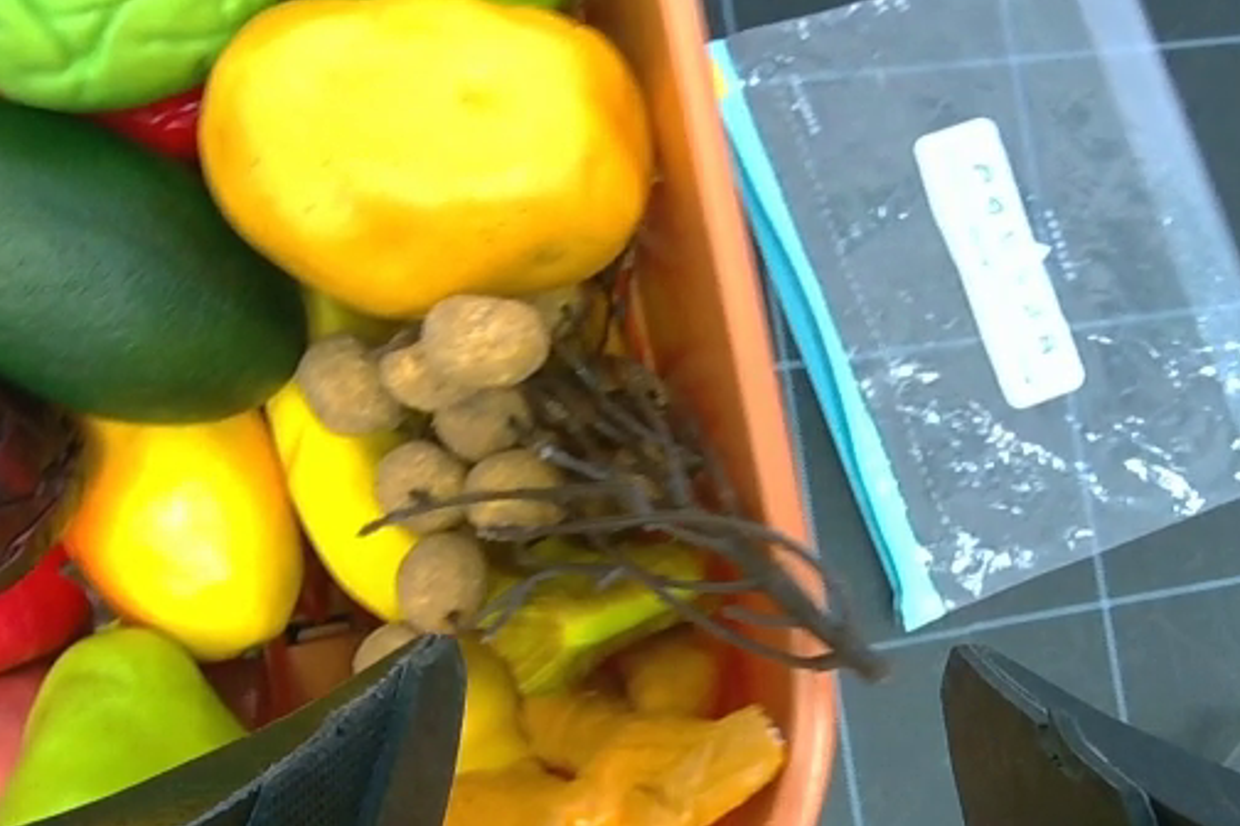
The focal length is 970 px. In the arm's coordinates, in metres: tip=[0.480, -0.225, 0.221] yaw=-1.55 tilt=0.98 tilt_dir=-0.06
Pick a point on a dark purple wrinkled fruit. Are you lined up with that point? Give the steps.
Dark purple wrinkled fruit: pixel (11, 448)
Going straight down, the gripper lands at: (671, 657)
Error right in the picture ~ -0.138 m
Error up in the picture ~ 0.043 m
Picture right, in the arm's axes = (cos(yaw), sin(yaw)) = (cos(-1.55), sin(-1.55)) = (0.021, -1.000)
Picture up, in the arm's axes = (-sin(yaw), cos(yaw)) = (1.000, 0.021)
Move = error right * picture right + error up * picture up = -0.138 * (0.021, -1.000) + 0.043 * (1.000, 0.021) = (0.040, 0.139) m
Target = tip + move = (0.480, -0.225) + (0.040, 0.139) = (0.520, -0.086) m
Distance to move = sqrt(0.040**2 + 0.139**2) = 0.145 m
Lined up (within 0.02 m)? 0.145 >= 0.02, so no
